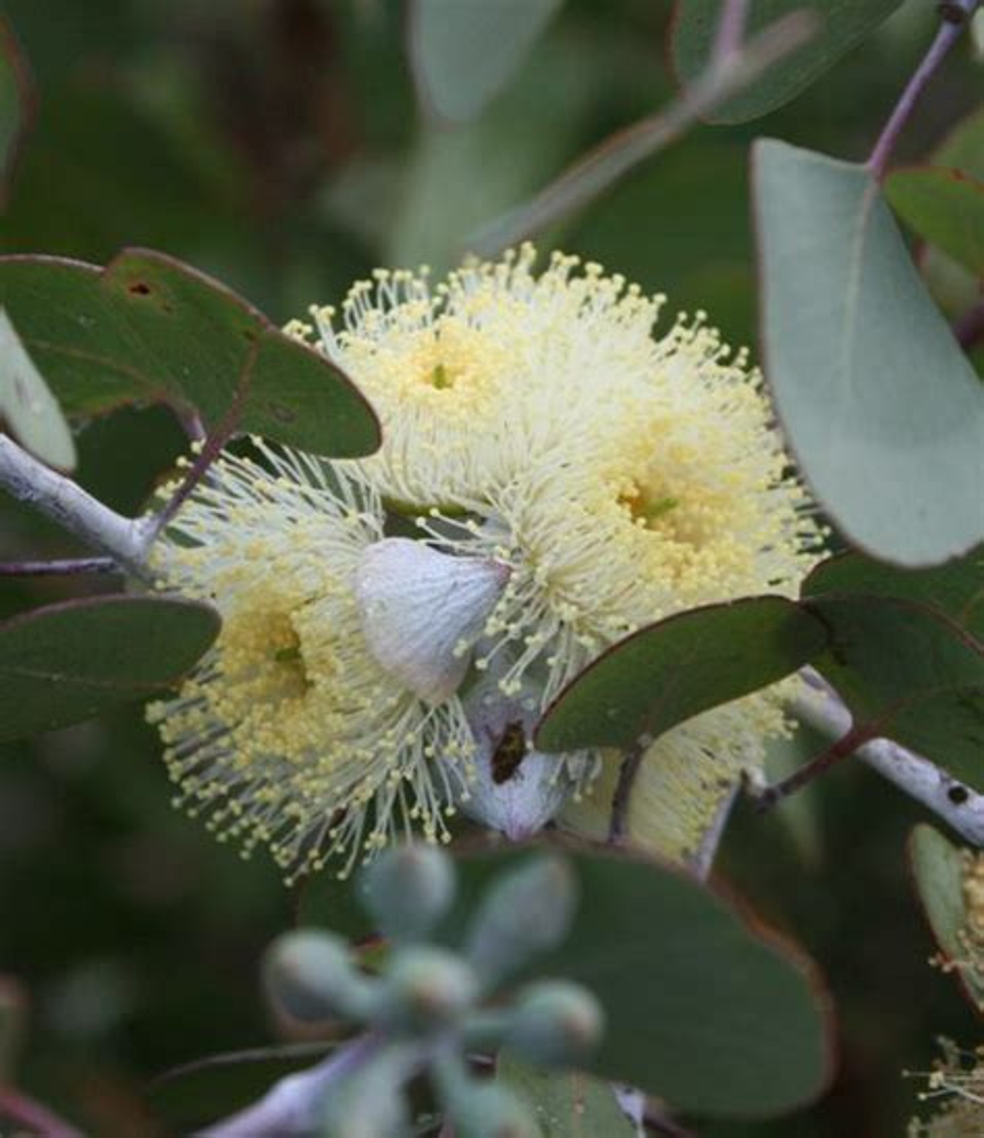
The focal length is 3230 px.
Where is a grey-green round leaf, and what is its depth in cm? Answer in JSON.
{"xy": [681, 671], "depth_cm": 37.1}
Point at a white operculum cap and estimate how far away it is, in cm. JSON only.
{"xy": [511, 765], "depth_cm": 39.3}
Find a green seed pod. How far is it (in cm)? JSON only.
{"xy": [522, 918], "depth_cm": 28.3}
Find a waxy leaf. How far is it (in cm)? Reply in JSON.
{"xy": [679, 985], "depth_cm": 30.8}
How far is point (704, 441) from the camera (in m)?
0.40
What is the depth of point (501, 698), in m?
0.40
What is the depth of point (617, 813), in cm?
39.0
